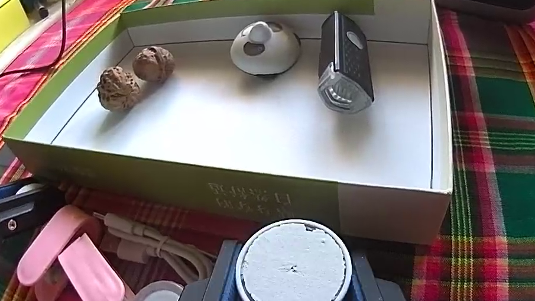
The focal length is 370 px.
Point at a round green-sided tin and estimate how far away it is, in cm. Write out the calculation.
Position in the image: (294, 279)
Edges: (234, 267), (349, 292)
Apparent size = √((349 - 234)² + (292 - 267)²) = 118 px
True size ≈ 3.4 cm
Distance from the camera = focal length · true size / apparent size = 370 · 3.4 / 118 = 10.7 cm
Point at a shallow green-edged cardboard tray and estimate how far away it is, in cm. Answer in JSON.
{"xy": [183, 174], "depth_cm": 13.6}
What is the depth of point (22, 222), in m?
0.135
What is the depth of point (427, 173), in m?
0.153
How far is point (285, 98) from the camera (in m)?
0.201
